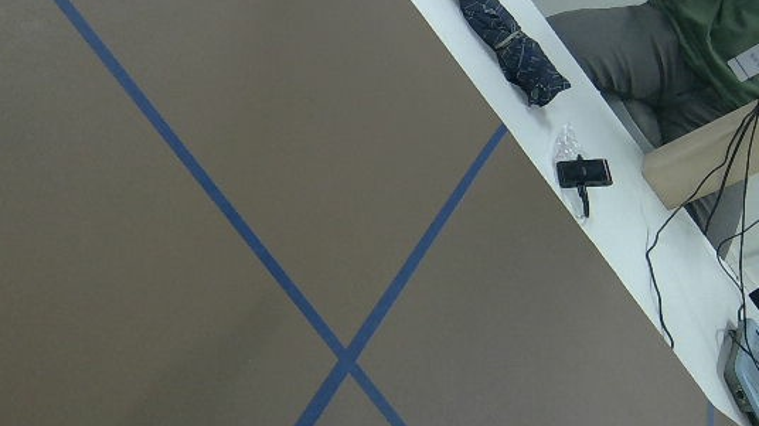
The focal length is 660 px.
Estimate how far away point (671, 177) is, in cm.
125.7
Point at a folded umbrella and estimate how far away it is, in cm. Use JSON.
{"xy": [504, 36], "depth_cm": 103.7}
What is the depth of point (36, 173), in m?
0.339
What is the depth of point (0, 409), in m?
0.279
